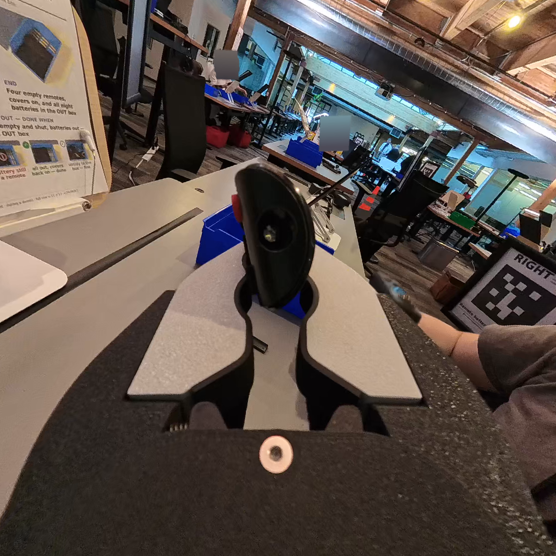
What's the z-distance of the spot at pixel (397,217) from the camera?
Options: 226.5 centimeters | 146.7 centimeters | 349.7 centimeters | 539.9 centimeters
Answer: 226.5 centimeters
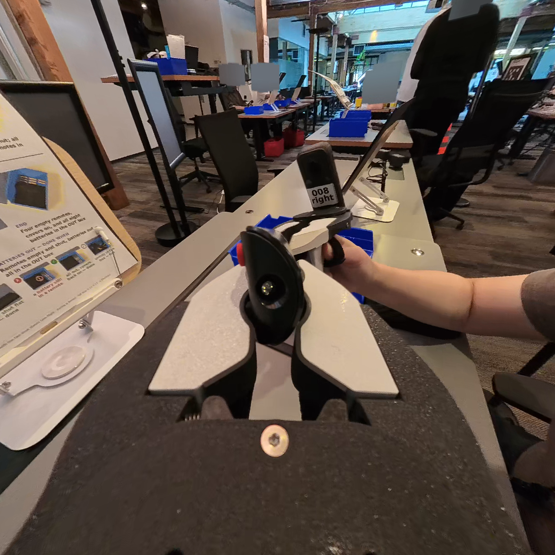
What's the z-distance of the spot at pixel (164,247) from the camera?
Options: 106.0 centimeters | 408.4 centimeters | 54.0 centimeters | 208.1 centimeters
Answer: 208.1 centimeters
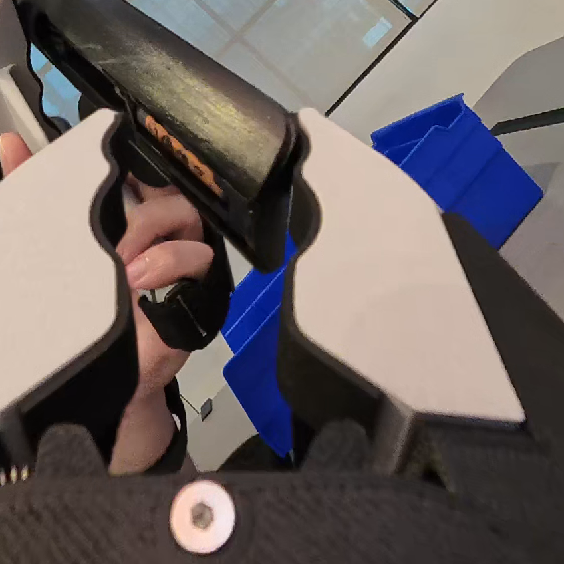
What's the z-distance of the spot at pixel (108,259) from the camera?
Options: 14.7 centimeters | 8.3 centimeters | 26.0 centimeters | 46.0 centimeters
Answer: 8.3 centimeters
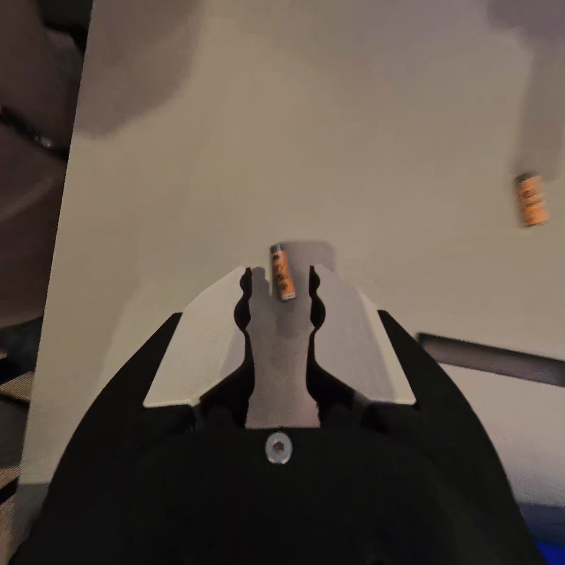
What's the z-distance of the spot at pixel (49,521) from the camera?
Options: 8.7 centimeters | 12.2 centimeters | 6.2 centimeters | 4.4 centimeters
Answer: 4.4 centimeters
